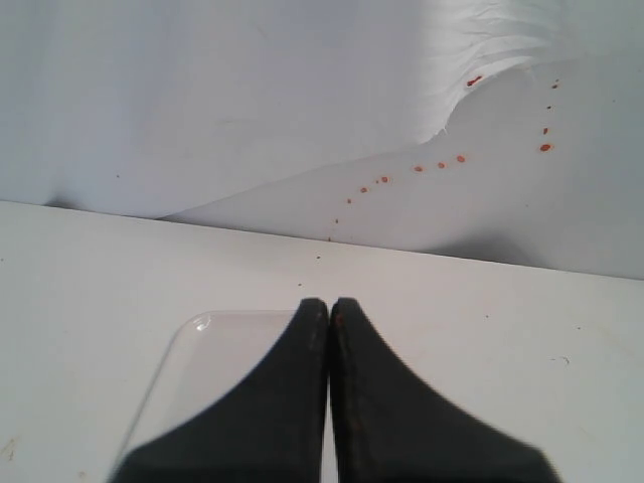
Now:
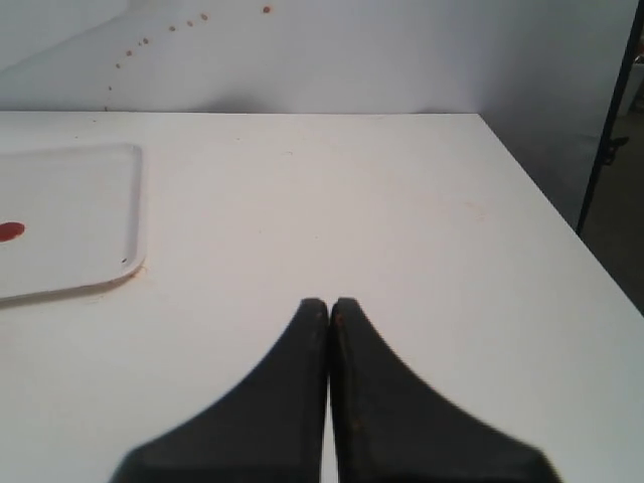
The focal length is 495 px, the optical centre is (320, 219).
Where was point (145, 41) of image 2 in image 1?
[384, 180]
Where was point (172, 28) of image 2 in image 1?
[418, 169]
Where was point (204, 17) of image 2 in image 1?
[461, 159]
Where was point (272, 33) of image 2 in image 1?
[548, 181]
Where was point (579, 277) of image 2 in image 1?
out of view
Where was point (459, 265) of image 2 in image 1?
out of view
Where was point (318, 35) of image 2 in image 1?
[618, 188]
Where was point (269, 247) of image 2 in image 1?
out of view
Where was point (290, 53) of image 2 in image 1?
[569, 205]
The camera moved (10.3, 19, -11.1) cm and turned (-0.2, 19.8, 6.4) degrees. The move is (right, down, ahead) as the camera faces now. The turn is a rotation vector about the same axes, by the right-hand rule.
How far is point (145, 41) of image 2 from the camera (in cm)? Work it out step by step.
Match in image 1: (384, 180)
Lens distortion: small
Without the rotation = (384, 180) rotated by (0.2, -19.8, -6.4) degrees = (206, 180)
Shift in y = 180 − 41 = 139 px
Pixels from centre = 180 − 219 = -39 px
Depth = (focal length × move down − pixels from centre × move ahead) / shift = (495 × 19 − (-39) × (-11.1)) / 139 = (9405 − 432.9) / 139 = 8972.1 / 139 = 64.5 cm
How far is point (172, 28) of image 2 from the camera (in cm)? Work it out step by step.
Match in image 1: (418, 169)
Lens distortion: small
Without the rotation = (418, 169) rotated by (0.2, -19.8, -6.4) degrees = (239, 167)
Shift in y = 167 − 28 = 139 px
Pixels from centre = 167 − 219 = -52 px
Depth = (focal length × move down − pixels from centre × move ahead) / shift = (495 × 19 − (-52) × (-11.1)) / 139 = (9405 − 577.2) / 139 = 8827.8 / 139 = 63.5 cm
